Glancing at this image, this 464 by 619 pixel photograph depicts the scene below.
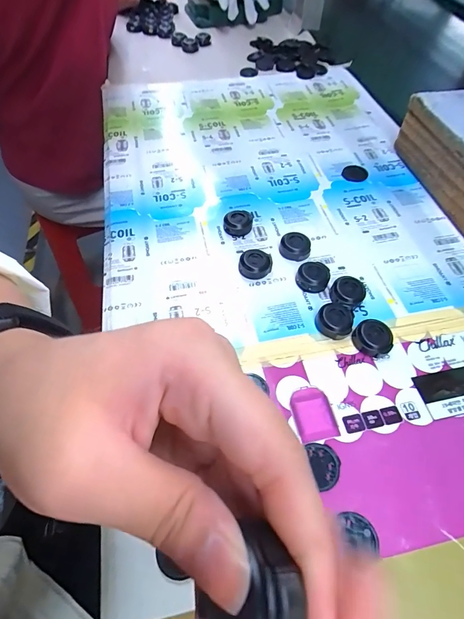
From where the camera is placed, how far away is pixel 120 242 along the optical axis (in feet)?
1.169

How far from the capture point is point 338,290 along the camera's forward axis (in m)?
0.298

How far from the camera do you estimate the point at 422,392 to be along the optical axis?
25.9 cm

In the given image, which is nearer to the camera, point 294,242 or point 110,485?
point 110,485

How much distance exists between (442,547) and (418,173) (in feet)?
1.206

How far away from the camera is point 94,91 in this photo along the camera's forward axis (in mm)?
541

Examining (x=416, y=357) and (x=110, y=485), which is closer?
(x=110, y=485)

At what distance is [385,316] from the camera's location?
0.296m

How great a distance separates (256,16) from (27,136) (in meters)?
0.510

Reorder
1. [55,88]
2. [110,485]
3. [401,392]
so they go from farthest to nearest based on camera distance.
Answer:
1. [55,88]
2. [401,392]
3. [110,485]

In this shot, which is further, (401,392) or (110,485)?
(401,392)

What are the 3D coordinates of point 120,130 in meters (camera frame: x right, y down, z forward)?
(-0.155, -0.249, 0.475)

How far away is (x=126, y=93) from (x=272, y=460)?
1.983 feet

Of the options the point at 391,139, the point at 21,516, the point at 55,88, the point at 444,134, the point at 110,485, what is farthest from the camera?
the point at 55,88

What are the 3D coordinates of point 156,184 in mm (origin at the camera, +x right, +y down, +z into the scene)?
(-90, -150, 408)

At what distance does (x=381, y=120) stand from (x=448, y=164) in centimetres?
17.4

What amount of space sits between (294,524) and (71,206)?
0.776m

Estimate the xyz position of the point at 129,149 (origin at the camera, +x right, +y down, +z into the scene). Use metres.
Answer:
(-0.134, -0.210, 0.447)

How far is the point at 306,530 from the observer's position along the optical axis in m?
0.075

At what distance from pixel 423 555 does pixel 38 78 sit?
740 mm

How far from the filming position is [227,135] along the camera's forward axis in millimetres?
464

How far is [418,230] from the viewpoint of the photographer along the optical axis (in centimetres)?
35.8

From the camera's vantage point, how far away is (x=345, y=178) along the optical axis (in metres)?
0.411
